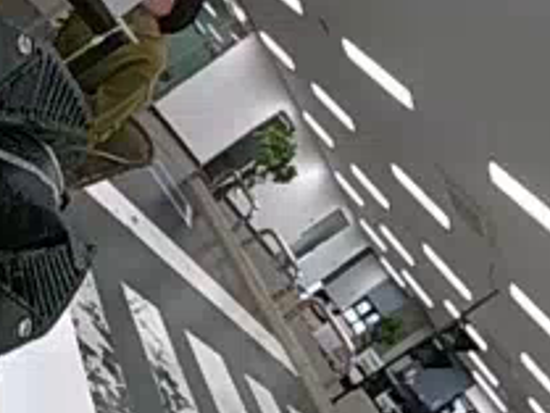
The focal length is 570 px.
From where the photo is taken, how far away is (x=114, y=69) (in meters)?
1.920

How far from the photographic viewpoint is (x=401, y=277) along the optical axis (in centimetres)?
865.2

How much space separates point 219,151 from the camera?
7773 millimetres

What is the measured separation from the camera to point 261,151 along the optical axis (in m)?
7.767

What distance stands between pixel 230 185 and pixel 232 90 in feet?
4.290

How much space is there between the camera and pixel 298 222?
27.363 feet

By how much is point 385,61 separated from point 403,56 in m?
0.451

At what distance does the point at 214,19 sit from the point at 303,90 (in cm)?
158.3

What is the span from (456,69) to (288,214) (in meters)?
4.221

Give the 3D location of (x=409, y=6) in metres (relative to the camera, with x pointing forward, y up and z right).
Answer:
(4.465, 1.591, 1.063)

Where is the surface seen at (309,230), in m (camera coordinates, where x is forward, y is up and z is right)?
(8.383, -0.340, 0.494)

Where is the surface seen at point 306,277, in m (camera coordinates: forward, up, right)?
(8.268, -1.014, 0.448)

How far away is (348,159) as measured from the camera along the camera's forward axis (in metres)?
8.153

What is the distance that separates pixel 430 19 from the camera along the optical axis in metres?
4.310

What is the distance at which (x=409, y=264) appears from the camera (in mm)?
8432

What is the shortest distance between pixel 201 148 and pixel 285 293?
229.8 centimetres

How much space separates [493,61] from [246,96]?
4.457 metres

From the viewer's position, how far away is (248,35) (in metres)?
7.998
